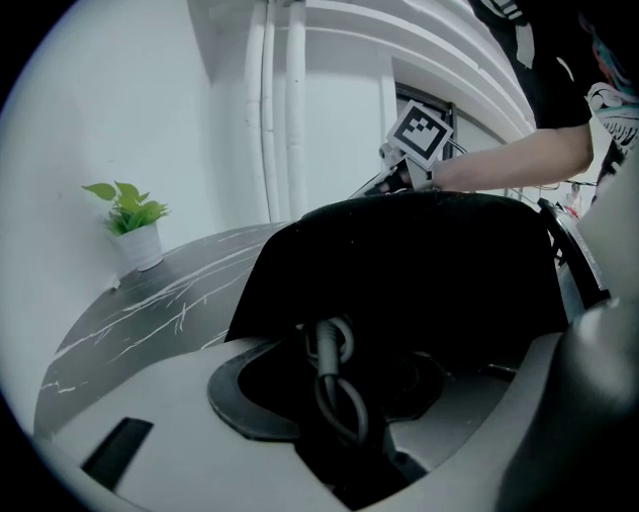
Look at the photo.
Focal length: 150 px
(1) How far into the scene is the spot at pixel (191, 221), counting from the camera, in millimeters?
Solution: Around 535 millimeters.
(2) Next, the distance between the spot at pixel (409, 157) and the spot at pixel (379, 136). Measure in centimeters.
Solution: Roughly 91.8 centimeters in a straight line.
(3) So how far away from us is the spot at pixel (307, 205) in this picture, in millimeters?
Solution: Around 729 millimeters.
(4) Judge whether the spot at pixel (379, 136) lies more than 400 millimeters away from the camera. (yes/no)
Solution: Yes
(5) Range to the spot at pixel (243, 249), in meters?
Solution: 0.321 meters from the camera.
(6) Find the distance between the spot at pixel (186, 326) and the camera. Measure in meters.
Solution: Maybe 0.133 meters.
